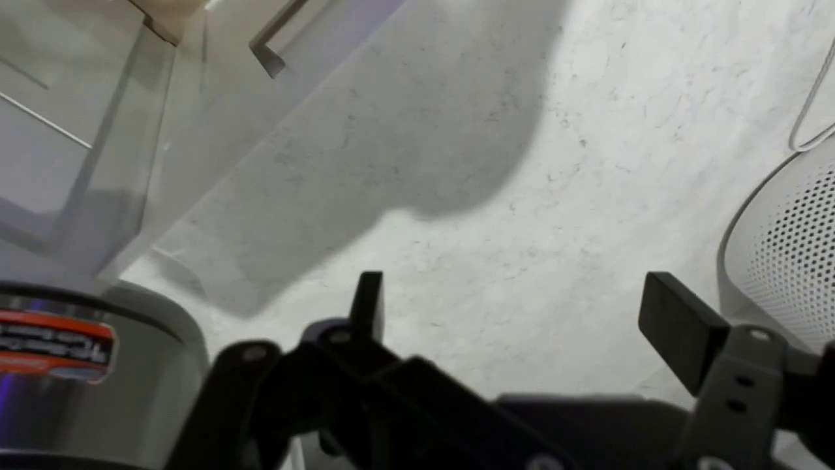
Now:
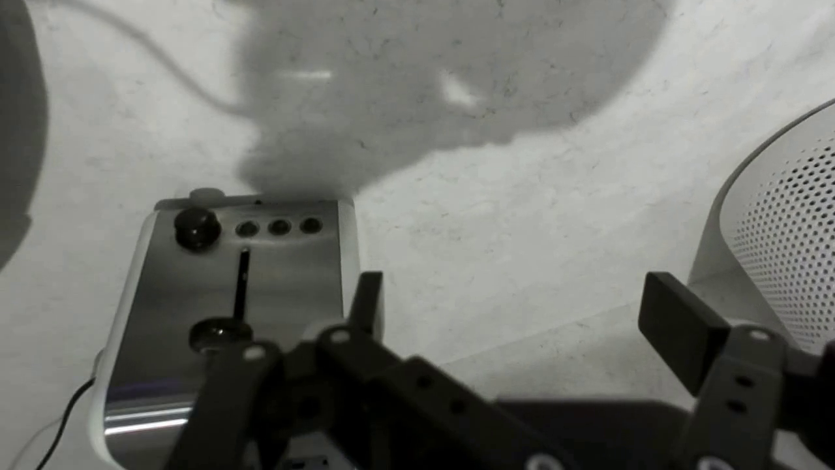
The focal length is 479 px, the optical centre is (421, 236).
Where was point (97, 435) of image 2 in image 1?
out of view
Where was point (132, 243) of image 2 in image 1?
hidden
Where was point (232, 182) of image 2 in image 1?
hidden
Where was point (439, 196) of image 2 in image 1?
[499, 336]
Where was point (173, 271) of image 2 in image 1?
out of view
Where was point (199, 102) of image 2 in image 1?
hidden
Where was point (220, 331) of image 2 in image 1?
out of view
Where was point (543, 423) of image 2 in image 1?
on the gripper
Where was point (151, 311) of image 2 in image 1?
out of view
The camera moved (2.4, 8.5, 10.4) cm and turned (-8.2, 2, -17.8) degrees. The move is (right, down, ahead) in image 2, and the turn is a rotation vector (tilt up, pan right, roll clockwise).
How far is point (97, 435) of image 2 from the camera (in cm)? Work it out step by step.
Match in image 1: out of view, so can't triangulate
Depth ≈ 25.5 cm
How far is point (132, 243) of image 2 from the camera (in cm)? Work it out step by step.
Match in image 1: hidden, so can't triangulate
Depth ≈ 40.2 cm
